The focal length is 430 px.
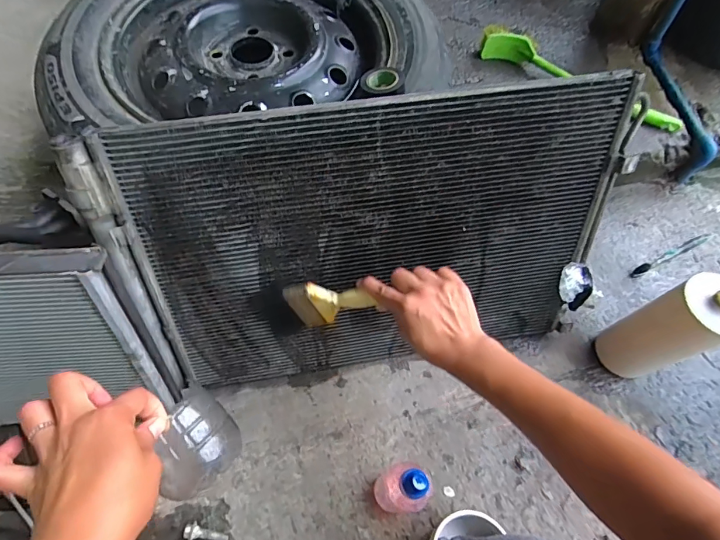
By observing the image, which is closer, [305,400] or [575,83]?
[575,83]

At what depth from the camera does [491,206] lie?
52.4 centimetres

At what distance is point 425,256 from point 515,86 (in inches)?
8.30

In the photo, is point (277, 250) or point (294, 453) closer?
point (277, 250)

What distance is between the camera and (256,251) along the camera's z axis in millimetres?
495

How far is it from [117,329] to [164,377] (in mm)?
132

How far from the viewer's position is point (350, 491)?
572 millimetres

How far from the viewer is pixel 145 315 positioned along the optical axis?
1.675 feet

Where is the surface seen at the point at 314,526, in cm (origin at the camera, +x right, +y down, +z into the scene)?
(-5.9, 32.5, 54.7)

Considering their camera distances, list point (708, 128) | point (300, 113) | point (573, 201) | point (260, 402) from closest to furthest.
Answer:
point (300, 113) < point (573, 201) < point (260, 402) < point (708, 128)

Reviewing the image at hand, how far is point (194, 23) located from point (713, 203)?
933 mm

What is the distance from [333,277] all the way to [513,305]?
276mm

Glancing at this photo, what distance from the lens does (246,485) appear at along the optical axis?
56.4 centimetres

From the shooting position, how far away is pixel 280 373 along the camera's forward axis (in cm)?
62.8

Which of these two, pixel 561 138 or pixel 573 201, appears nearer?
pixel 561 138

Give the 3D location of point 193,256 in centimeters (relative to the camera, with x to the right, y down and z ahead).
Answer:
(-18.9, -1.5, 48.3)

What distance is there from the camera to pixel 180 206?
0.442 m

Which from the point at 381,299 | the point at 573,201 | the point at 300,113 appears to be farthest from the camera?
the point at 573,201

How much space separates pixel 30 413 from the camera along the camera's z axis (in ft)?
0.892

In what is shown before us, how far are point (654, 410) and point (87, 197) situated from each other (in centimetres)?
77.9

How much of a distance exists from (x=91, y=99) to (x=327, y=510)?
0.586 m

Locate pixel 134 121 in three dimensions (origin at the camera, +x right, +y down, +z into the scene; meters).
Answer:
(-0.271, -0.178, 0.507)

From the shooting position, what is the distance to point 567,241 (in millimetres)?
581
